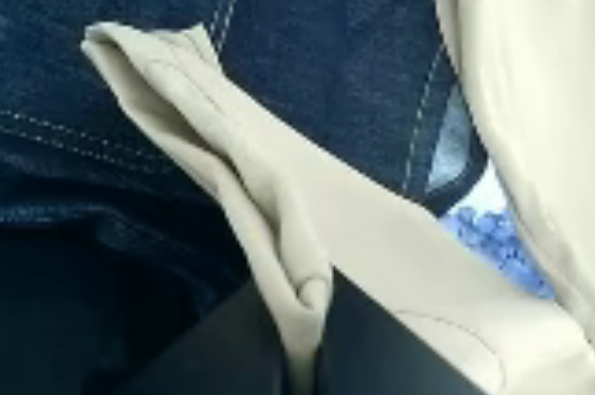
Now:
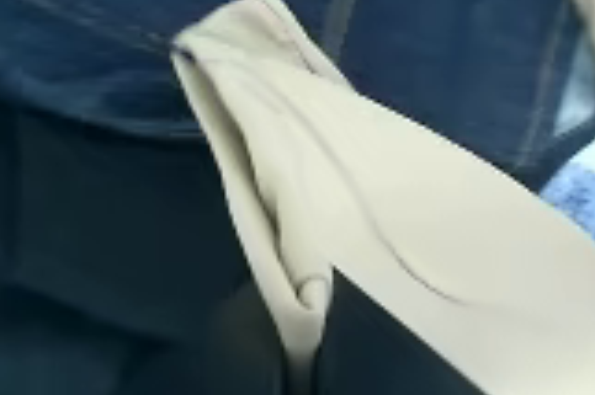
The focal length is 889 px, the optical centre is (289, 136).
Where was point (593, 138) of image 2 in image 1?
[468, 191]
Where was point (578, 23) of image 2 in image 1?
[450, 79]
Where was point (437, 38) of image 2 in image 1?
[309, 96]
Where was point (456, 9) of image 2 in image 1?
[327, 64]
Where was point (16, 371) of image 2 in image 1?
out of view
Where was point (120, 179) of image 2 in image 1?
out of view
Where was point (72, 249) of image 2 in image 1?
out of view
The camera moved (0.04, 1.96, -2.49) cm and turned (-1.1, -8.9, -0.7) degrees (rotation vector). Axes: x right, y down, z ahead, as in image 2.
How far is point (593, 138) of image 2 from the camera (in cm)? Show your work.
In image 1: (468, 191)
Lens distortion: small
Corrected for the turn = (468, 191) rotated by (1.1, 8.9, 0.7) degrees = (617, 179)
Parallax in y = 179 - 138 = 41 px
Pixels from centre = 179 - 136 = 43 px
Depth = (focal length · move down - pixels from centre · move ahead) / parallax = (889 · 1.96 - 43 · (-2.49)) / 41 = (1742.44 - (-107.07)) / 41 = 1849.51 / 41 = 45.1 cm
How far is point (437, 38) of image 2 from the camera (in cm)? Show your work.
In image 1: (309, 96)
Lens distortion: small
Corrected for the turn = (309, 96) rotated by (1.1, 8.9, 0.7) degrees = (449, 79)
Parallax in y = 79 - 38 = 41 px
Pixels from centre = 79 - 136 = -57 px
Depth = (focal length · move down - pixels from centre · move ahead) / parallax = (889 · 1.96 - (-57) · (-2.49)) / 41 = (1742.44 - 141.93) / 41 = 1600.51 / 41 = 39.0 cm
